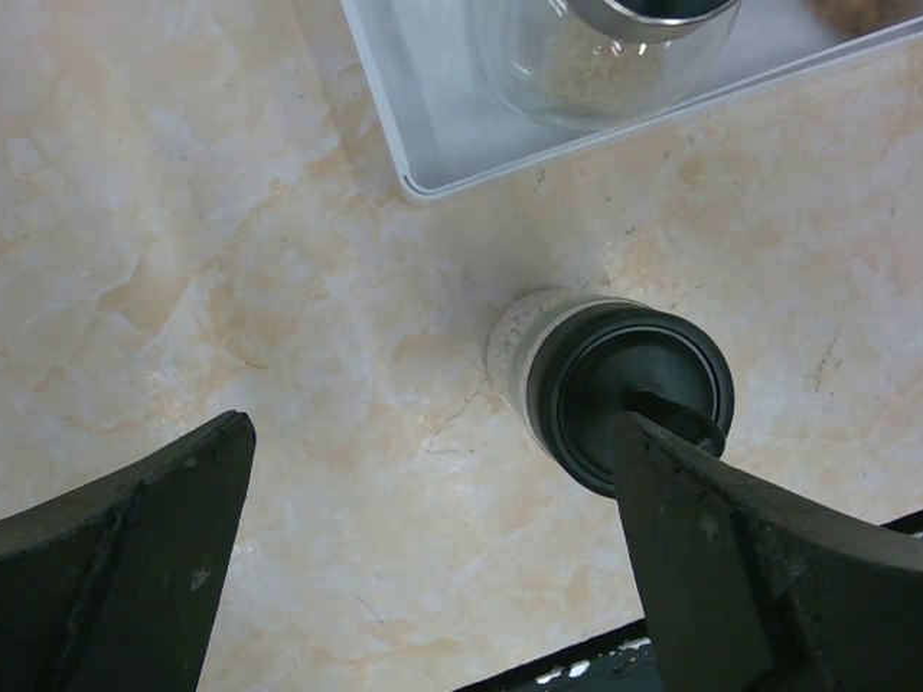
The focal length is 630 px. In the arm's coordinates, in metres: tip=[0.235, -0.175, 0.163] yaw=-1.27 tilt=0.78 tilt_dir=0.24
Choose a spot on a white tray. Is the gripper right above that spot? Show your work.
White tray: pixel (457, 137)
Spot straight below the gripper: (407, 358)
Error right in the picture ≈ 0.022 m
Error up in the picture ≈ 0.102 m
Picture right, in the arm's axes = (cos(yaw), sin(yaw)) = (cos(-1.27), sin(-1.27)) = (0.296, -0.955)
Picture up, in the arm's axes = (-sin(yaw), cos(yaw)) = (0.955, 0.296)
Move = error right × picture right + error up × picture up = 0.022 × (0.296, -0.955) + 0.102 × (0.955, 0.296) = (0.104, 0.009) m
Goal = tip + move = (0.235, -0.175) + (0.104, 0.009) = (0.339, -0.166) m
Distance to move = √(0.104² + 0.009²) = 0.104 m
Lined up (within 0.02 m)? 0.104 ≥ 0.02, so no
